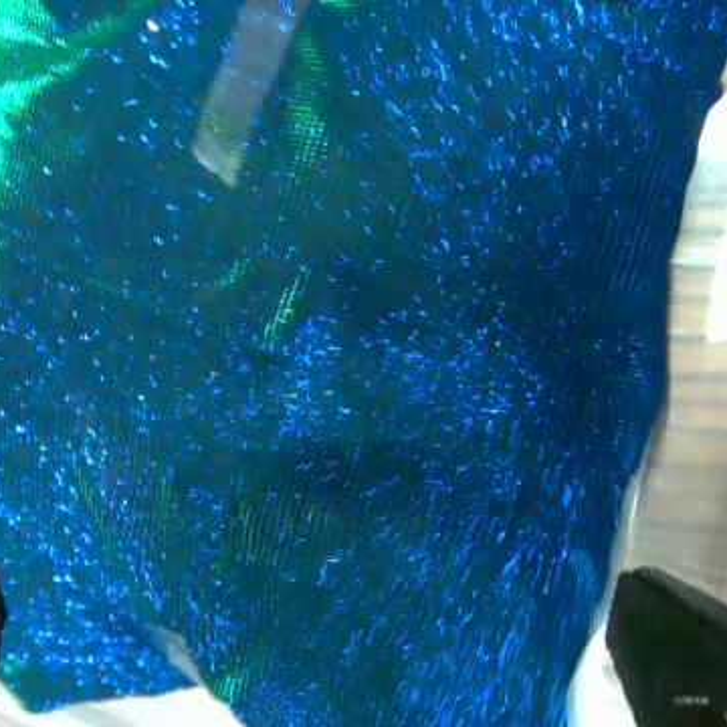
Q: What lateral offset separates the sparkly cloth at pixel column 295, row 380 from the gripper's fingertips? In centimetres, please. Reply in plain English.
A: Compared with the fingertips, the sparkly cloth sits off to the side by 0.3 centimetres to the left.
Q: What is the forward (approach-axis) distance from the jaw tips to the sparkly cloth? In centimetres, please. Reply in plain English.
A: The sparkly cloth lies ahead of the gripper tips, along the gripper axis, by 10.1 centimetres.
